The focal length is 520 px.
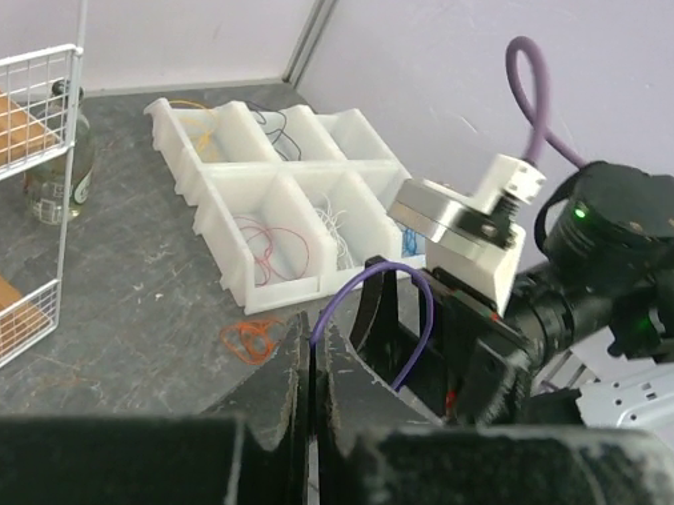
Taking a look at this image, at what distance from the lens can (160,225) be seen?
2.140 feet

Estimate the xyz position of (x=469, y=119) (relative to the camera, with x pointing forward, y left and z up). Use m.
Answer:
(0.869, -0.218, 0.219)

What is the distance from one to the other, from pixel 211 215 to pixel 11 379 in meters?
0.28

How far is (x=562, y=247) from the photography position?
0.30 meters

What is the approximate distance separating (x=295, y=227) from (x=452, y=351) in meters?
0.42

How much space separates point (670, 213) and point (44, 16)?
72.9 centimetres

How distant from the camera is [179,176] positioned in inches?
27.16

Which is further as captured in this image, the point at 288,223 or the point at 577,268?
the point at 288,223

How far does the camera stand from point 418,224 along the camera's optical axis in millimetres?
261

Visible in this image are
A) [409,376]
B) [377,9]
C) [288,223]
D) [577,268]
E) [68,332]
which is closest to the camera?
[577,268]

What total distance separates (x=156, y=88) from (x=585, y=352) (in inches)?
32.45

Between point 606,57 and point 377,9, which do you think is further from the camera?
point 377,9

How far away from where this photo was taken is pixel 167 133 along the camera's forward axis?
0.69 meters

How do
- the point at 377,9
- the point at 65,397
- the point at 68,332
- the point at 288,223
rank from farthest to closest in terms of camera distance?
the point at 377,9 → the point at 288,223 → the point at 68,332 → the point at 65,397

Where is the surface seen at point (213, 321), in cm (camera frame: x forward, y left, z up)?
(59.6, 14.2, -8.0)

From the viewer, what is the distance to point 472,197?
25.3 cm

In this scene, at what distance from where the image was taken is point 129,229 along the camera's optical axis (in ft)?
2.06

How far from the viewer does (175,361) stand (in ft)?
1.78

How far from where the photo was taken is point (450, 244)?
0.845 feet

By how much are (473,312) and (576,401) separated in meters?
0.35

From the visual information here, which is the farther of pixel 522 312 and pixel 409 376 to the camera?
pixel 409 376

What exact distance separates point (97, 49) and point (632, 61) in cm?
73.8

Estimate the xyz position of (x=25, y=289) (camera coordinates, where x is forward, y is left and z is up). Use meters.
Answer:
(0.519, 0.317, -0.038)
